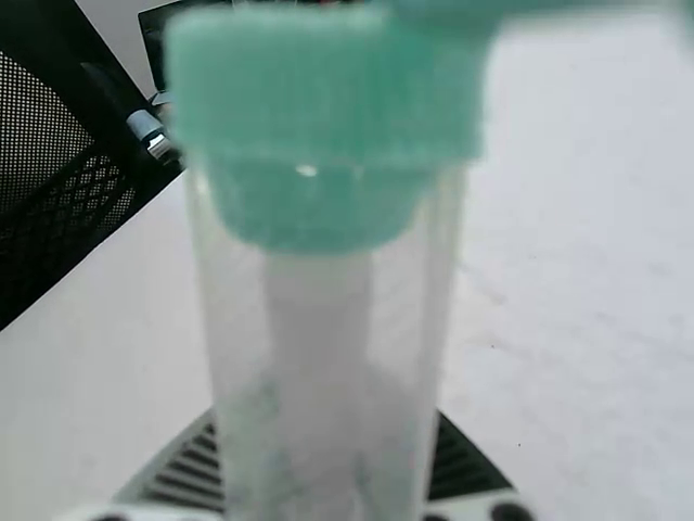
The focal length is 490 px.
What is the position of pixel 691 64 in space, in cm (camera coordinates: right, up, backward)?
(19.1, 11.0, -27.2)

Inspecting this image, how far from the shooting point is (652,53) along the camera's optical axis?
0.283m

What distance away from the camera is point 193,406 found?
0.759ft

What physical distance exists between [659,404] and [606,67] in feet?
0.646

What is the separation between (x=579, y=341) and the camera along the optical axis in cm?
20.5

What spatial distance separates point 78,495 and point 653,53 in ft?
1.244

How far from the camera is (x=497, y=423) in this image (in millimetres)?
195

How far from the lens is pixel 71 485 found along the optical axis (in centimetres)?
22.5

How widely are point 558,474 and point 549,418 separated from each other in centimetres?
2.1

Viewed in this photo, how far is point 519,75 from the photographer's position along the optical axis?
300 millimetres

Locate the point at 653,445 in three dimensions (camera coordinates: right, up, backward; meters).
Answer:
(0.110, -0.067, -0.177)

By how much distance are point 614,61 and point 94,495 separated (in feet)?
1.163

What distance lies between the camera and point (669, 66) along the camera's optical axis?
275mm

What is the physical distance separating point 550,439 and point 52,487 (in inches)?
8.69

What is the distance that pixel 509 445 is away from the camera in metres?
0.189

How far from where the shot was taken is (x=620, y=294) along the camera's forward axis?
0.694 ft

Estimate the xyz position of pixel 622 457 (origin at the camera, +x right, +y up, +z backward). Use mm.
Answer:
(99, -71, -178)
